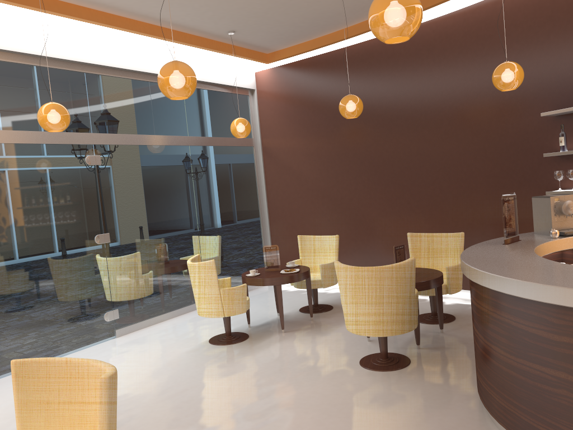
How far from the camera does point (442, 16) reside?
6593mm

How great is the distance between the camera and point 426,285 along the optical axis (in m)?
4.94

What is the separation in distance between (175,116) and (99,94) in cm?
127

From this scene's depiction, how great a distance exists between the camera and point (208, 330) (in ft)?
21.0

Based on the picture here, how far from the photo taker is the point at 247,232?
28.2ft

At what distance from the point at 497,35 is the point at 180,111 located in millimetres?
4456

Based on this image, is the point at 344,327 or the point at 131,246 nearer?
the point at 344,327

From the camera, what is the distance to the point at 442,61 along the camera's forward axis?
667 cm

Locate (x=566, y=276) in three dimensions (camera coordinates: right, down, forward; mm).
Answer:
(1557, 344, 2758)

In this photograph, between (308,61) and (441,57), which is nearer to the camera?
(441,57)

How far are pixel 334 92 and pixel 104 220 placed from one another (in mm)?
4002

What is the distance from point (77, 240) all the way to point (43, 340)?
120cm

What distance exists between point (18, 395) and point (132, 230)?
437 cm

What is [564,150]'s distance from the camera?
5368 mm

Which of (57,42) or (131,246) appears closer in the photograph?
(57,42)

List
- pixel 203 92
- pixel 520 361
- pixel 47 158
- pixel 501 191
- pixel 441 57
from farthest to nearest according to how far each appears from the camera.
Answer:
1. pixel 203 92
2. pixel 441 57
3. pixel 501 191
4. pixel 47 158
5. pixel 520 361

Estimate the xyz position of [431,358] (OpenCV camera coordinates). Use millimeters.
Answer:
(1370, 1354, 4699)

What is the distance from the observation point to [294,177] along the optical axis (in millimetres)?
8553

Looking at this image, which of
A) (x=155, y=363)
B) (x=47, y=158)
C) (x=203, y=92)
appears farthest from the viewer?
(x=203, y=92)

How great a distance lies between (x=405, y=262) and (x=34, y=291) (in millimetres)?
4114

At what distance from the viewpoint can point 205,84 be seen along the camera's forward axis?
792 centimetres

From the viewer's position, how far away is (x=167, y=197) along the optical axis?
7.20 meters

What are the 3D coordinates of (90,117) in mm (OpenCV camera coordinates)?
(-2470, -1233, 6267)
